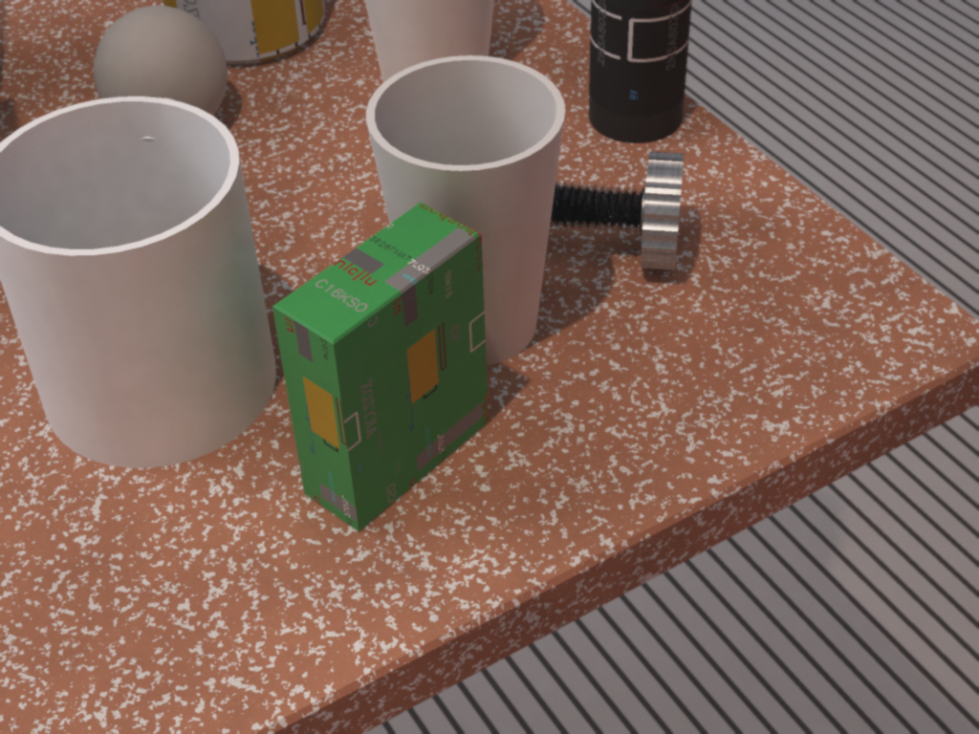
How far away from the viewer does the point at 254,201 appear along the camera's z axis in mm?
670

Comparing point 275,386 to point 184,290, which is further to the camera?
point 275,386

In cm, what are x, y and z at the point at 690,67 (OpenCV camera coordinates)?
(29.9, -44.6, 224.4)

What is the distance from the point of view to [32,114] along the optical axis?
723 mm

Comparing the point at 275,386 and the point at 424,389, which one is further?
the point at 275,386

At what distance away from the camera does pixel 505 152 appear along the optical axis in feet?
1.902

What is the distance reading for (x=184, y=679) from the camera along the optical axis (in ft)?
1.608

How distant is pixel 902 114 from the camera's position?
2145mm

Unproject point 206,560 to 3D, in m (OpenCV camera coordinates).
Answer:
(-0.099, 0.067, 0.525)

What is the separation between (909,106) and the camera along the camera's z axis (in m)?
2.158

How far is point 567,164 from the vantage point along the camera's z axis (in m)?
0.683

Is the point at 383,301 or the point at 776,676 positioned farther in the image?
the point at 776,676

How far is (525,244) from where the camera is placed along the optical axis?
0.549 m

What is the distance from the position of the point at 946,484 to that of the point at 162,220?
1.248 metres

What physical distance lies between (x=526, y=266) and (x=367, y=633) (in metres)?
0.149

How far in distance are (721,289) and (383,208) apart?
0.153 meters

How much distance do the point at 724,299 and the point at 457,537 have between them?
162 mm
